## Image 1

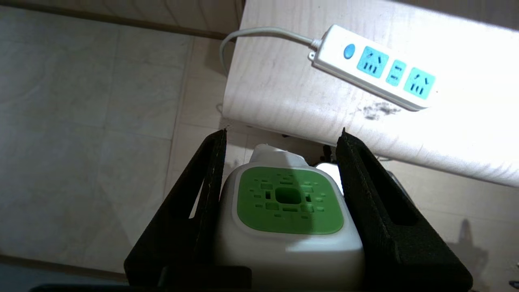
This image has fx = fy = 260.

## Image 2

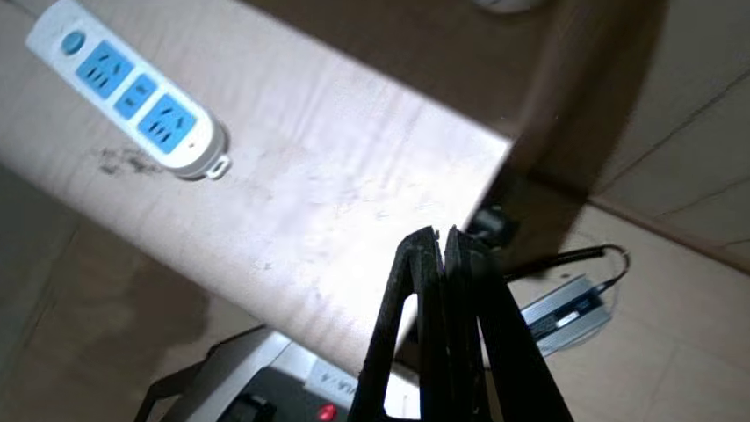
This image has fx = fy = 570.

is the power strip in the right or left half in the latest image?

left

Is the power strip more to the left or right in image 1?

right

